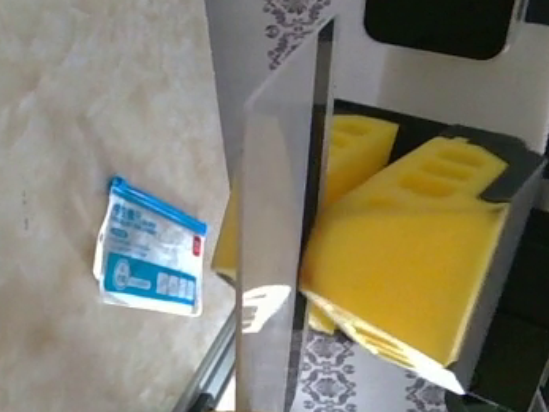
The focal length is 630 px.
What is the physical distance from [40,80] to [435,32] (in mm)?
245

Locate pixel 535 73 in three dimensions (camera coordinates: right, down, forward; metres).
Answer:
(0.070, -0.035, 0.172)

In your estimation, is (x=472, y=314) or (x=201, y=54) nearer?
(x=472, y=314)

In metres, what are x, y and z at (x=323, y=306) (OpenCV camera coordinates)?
(0.009, 0.019, 0.120)

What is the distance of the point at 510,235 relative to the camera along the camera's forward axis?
139 millimetres

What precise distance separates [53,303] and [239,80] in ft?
1.283

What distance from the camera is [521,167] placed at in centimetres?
14.1

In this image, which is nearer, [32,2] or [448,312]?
[448,312]

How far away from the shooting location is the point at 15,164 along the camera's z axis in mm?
321

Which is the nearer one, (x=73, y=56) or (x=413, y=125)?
(x=413, y=125)

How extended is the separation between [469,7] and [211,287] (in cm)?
46.1

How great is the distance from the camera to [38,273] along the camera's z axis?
33.9 centimetres

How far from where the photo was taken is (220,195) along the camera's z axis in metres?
0.626

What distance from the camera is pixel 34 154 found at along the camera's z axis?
338 millimetres

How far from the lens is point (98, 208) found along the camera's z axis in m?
0.403

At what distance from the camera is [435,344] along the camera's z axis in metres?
0.118

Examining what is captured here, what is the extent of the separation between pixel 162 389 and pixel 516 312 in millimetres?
376
